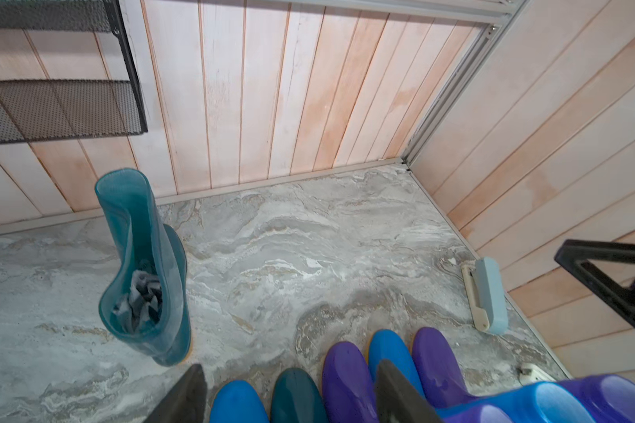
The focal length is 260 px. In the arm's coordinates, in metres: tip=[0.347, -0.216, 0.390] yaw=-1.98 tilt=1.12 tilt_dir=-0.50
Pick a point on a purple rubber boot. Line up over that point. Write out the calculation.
Purple rubber boot: pixel (345, 379)
Spot straight below the gripper: (244, 418)
Offset right in the picture: about 0.152 m
Offset up in the picture: about 0.047 m
Picture right, in the arm's axes = (cos(yaw), sin(yaw)) = (cos(-1.98), sin(-1.98)) = (-0.398, -0.917)
Picture up, in the arm's axes = (-sin(yaw), cos(yaw)) = (0.917, -0.398)
Move = offset right * picture right + offset up * picture up = 0.152 * (-0.398, -0.917) + 0.047 * (0.917, -0.398) = (-0.017, -0.158) m
New position = tip + move = (0.347, -0.216) + (-0.017, -0.158) = (0.330, -0.374) m
Distance to move = sqrt((-0.017)^2 + (-0.158)^2) = 0.159 m
Lined up before the move (within 0.02 m)? 0.159 >= 0.02, so no
